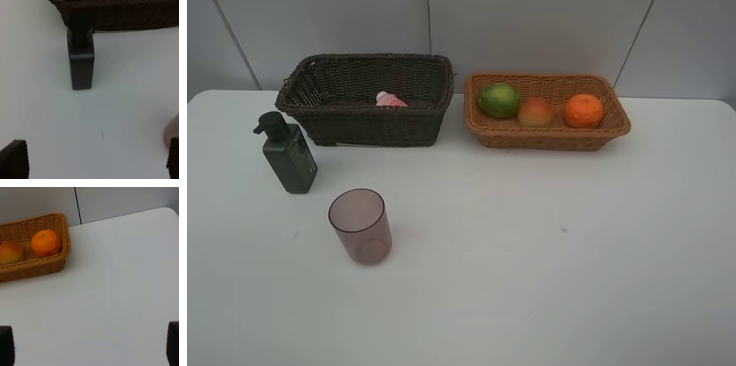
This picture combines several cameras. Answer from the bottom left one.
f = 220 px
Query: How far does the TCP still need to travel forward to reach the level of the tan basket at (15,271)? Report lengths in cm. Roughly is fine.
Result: Around 37 cm.
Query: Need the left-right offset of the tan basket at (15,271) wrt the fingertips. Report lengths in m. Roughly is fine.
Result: 0.15 m to the left.
